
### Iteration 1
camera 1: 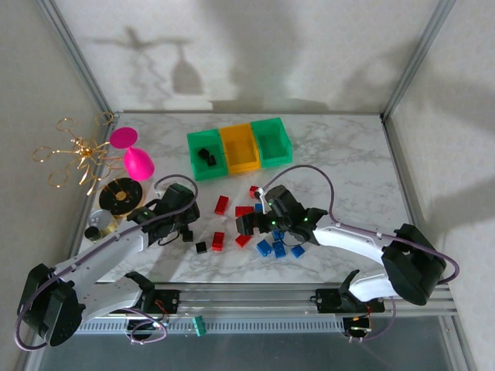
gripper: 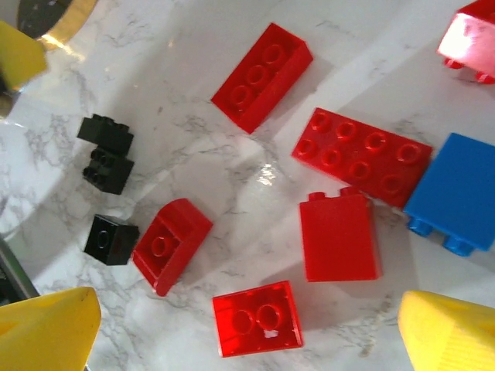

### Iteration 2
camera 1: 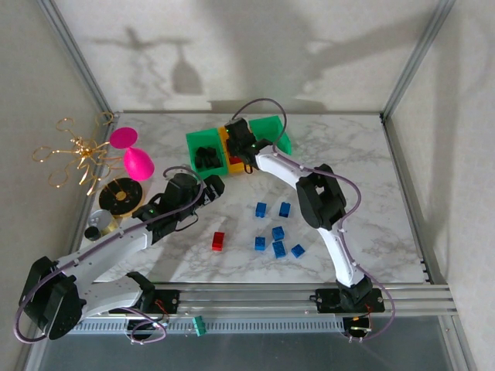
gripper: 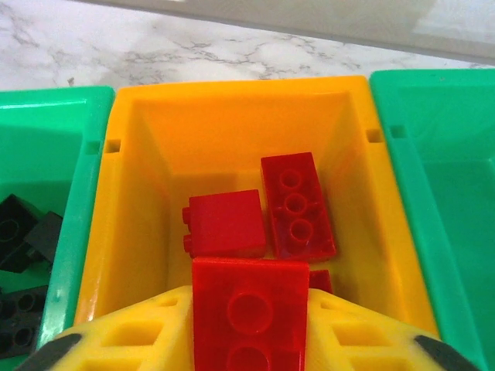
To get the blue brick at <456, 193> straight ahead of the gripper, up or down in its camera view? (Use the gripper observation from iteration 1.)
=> up
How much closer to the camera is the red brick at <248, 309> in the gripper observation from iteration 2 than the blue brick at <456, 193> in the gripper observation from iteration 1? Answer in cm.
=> 4.6
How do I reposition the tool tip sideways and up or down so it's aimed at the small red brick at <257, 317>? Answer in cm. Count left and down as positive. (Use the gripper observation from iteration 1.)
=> (-0.4, 5.7)
